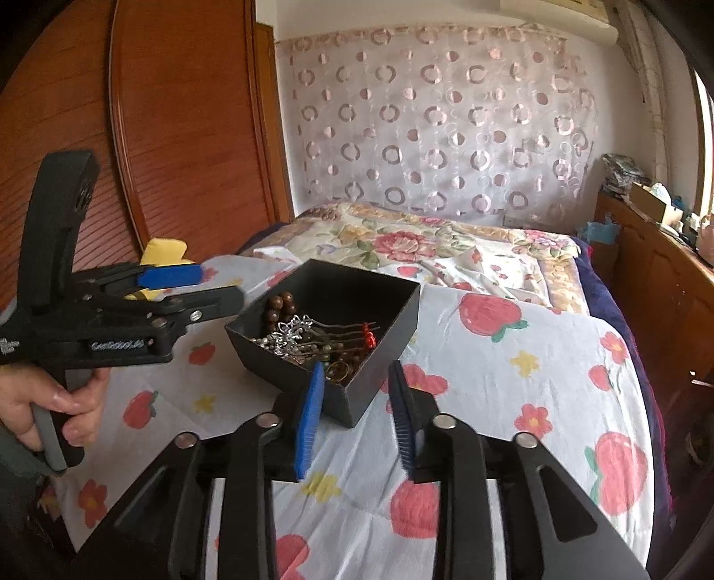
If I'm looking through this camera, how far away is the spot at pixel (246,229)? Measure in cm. 118.4 cm
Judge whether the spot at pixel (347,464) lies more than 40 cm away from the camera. nope
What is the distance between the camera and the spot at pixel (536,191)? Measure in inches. 59.6 in
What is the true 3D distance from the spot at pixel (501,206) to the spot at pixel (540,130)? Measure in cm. 67.0 cm
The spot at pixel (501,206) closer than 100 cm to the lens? nope
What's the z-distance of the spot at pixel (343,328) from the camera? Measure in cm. 24.9 cm
